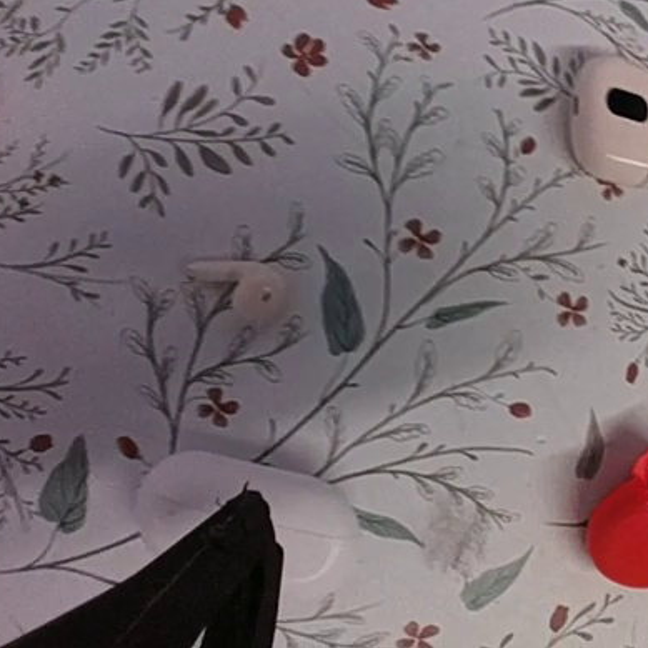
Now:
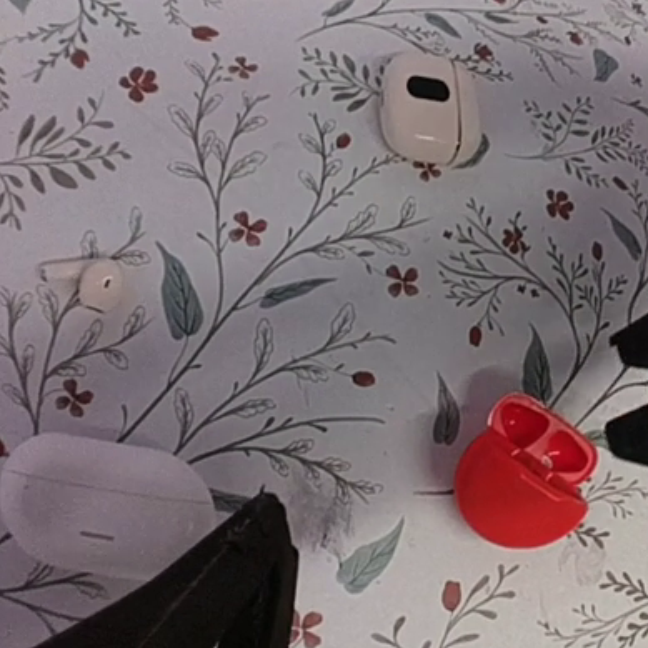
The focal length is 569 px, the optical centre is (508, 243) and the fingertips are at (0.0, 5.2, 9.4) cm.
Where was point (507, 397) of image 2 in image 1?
out of view
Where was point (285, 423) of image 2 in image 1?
[437, 450]
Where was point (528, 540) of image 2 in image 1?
[642, 580]
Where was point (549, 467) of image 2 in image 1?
out of view
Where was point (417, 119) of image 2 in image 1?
[613, 139]
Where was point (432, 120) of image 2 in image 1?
[630, 142]
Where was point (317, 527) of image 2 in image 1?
[451, 549]
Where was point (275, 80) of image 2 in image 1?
[459, 65]
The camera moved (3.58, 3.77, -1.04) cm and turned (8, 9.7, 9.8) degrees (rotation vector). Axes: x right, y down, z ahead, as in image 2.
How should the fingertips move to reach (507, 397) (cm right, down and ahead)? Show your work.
Same point in image 1: out of view, so can't triangulate
Depth ≈ 20.0 cm
Right of the camera ≈ 0.0 cm
Down from the camera ≈ 5.6 cm
From the fingertips = (right, down, depth) - fingertips = (0.0, 5.6, 20.0) - (0.0, 5.2, 9.4) = (0.0, 0.4, 10.6) cm
Would the fingertips close on that exact spot? no
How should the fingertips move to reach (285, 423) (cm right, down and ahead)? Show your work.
Same point in image 1: (437, 450)
Lens distortion: large, but it mostly cancels out here
Without the rotation = (437, 450) rotated by (-8, -9.7, -9.8) degrees = (376, 573)
Shift in y = 573 - 423 = 150 px
Pixels from centre = 573 - 243 = 330 px
Depth = (focal length · move down - pixels from centre · move ahead) / shift = (569 · 3.77 - 330 · (-1.04)) / 150 = (2145.13 - (-343.2)) / 150 = 2488.33 / 150 = 16.6 cm
Right of the camera ≈ -7.1 cm
Down from the camera ≈ 5.8 cm
From the fingertips = (right, down, depth) - fingertips = (-7.1, 5.8, 16.6) - (0.0, 5.2, 9.4) = (-7.1, 0.6, 7.2) cm
Would the fingertips close on that exact spot? no
